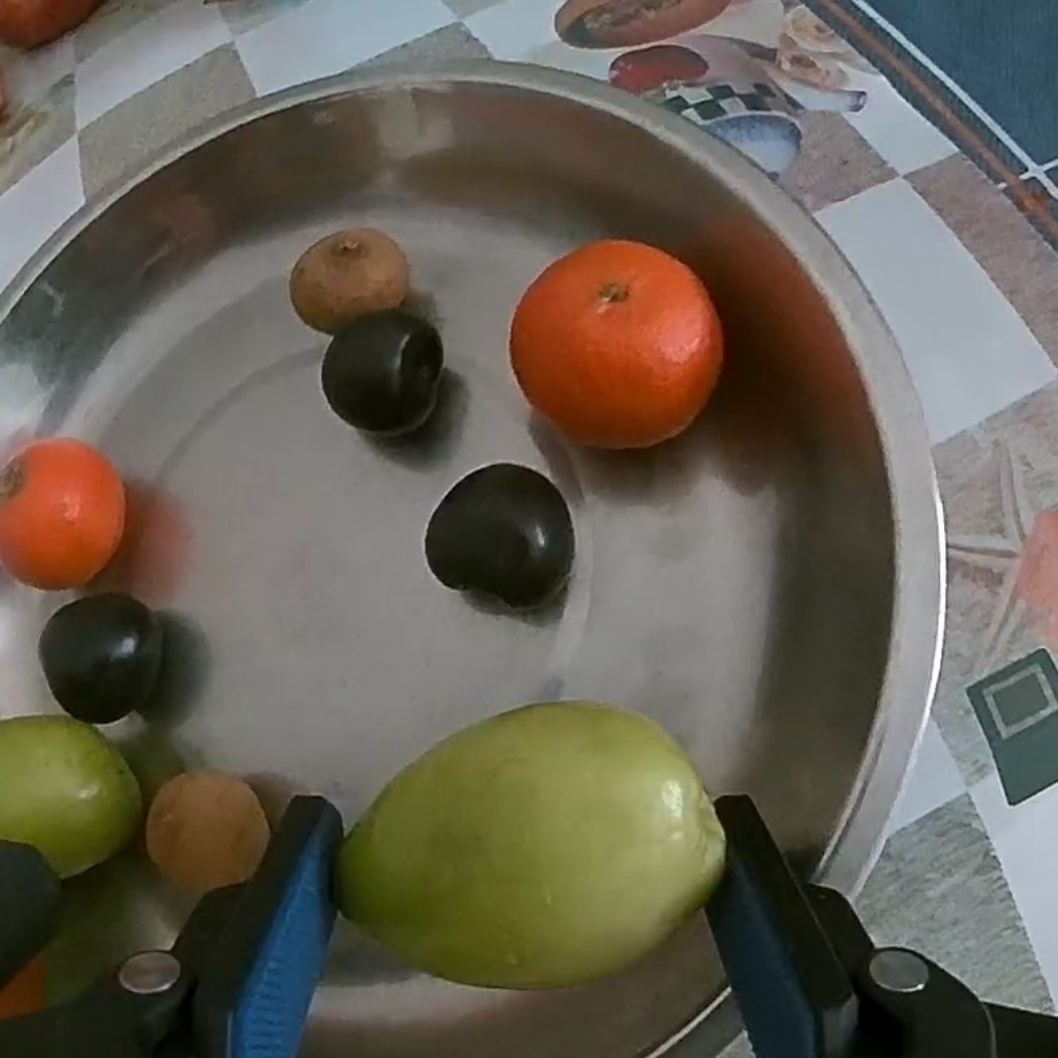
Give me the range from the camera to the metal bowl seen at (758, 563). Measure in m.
0.149m.
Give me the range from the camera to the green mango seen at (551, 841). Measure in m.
0.099m.
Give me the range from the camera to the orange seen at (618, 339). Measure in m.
0.136m.
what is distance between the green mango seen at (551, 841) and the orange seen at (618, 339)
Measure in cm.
8.5cm.
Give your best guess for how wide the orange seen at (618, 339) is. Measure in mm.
39mm.
